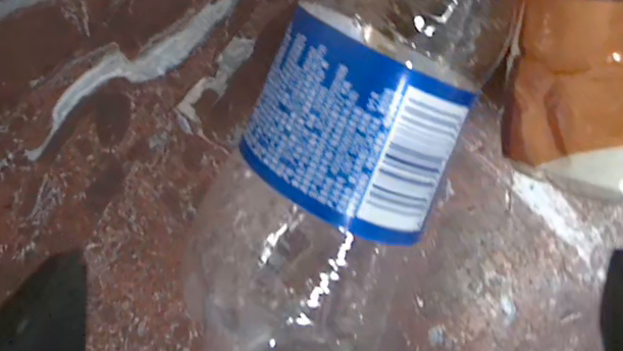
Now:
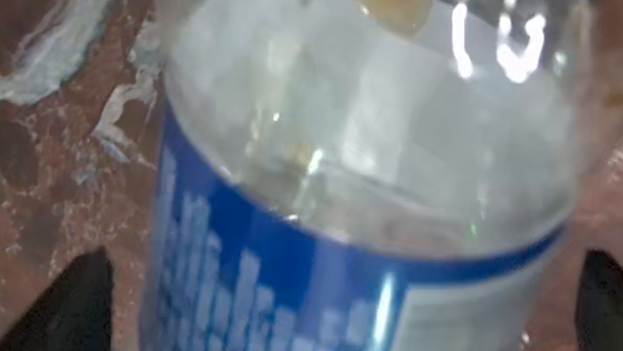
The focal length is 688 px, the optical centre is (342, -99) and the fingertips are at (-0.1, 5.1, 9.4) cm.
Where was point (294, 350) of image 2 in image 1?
[353, 114]
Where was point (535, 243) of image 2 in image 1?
[465, 91]
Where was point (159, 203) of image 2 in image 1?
[286, 65]
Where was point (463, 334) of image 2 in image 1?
[428, 127]
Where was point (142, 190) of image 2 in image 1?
[194, 152]
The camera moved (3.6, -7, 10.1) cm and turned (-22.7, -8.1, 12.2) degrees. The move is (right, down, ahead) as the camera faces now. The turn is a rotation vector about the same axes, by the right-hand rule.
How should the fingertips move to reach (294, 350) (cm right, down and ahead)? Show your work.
In image 1: (353, 114)
Lens distortion: small
Without the rotation = (353, 114) rotated by (22.7, 8.1, -12.2) degrees = (464, -180)
Parallax in y = -180 - 350 = -530 px
Pixels from centre = -180 - (-99) = -81 px
Depth = (focal length · move down - pixels from centre · move ahead) / parallax = (688 · (-7) - (-81) · 10.1) / (-530) = (-4816 - (-818.1)) / (-530) = -3997.9 / (-530) = 7.5 cm
Right of the camera ≈ -0.5 cm
Down from the camera ≈ 4.6 cm
Offset = (right, down, depth) - fingertips = (-0.5, 4.6, 7.5) - (-0.1, 5.1, 9.4) = (-0.4, -0.5, -1.9) cm
If I closed now, would that point be between the fingertips? maybe
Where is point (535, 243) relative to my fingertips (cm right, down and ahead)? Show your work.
In image 1: (465, 91)
Lens distortion: small
Without the rotation = (465, 91) rotated by (22.7, 8.1, -12.2) degrees = (574, -225)
Parallax in y = -225 - 243 = -468 px
Pixels from centre = -225 - (-99) = -126 px
Depth = (focal length · move down - pixels from centre · move ahead) / parallax = (688 · (-7) - (-126) · 10.1) / (-468) = (-4816 - (-1272.6)) / (-468) = -3543.4 / (-468) = 7.6 cm
Right of the camera ≈ 2.1 cm
Down from the camera ≈ 3.5 cm
Offset = (right, down, depth) - fingertips = (2.1, 3.5, 7.6) - (-0.1, 5.1, 9.4) = (2.2, -1.6, -1.8) cm
If I closed now, would that point be between the fingertips? no
